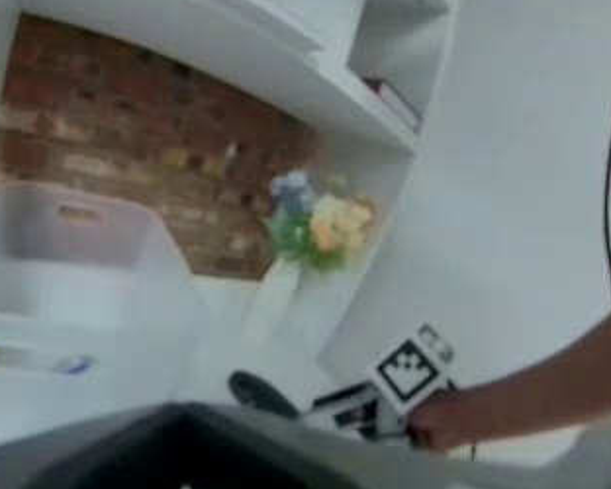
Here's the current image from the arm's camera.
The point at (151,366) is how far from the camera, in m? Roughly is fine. 0.19 metres
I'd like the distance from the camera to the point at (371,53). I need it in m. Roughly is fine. 0.67 metres
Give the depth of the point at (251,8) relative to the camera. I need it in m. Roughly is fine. 0.26 metres
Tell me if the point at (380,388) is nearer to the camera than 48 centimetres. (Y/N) Y
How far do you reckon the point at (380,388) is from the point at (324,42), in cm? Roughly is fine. 39 centimetres
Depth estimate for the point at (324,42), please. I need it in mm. 327 millimetres
